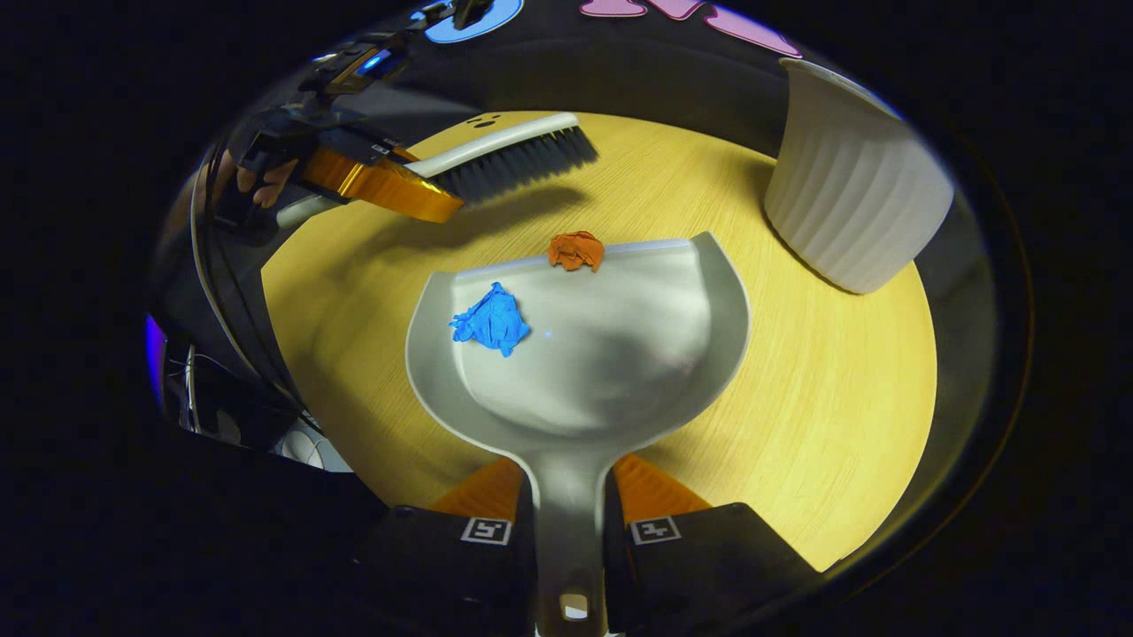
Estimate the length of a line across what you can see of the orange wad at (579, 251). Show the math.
Physical span ≈ 3.7 cm
Opposite edges: (547, 250), (604, 252)
Span in pixels = √((604 − 547)² + (252 − 250)²) = 57 px
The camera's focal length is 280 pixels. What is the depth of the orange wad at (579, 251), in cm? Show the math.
Depth = focal length × physical span / span in pixels = 280 × 3.7 / 57 = 18.2 cm
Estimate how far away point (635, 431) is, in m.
0.126
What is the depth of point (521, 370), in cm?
16.0
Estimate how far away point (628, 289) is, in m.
0.168
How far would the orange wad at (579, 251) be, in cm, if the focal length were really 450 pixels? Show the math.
Depth = focal length × physical span / span in pixels = 450 × 3.7 / 57 = 29.2 cm
